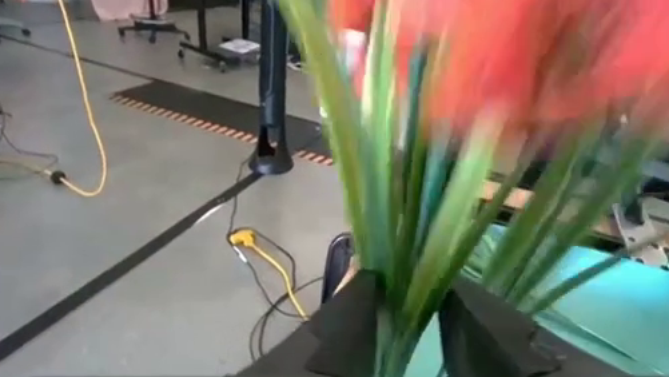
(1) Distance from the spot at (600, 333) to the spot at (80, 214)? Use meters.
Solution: 2.07 meters or so.
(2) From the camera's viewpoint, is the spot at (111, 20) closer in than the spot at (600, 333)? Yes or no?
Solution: no
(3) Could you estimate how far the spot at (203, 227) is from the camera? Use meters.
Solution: I'd estimate 1.96 meters.
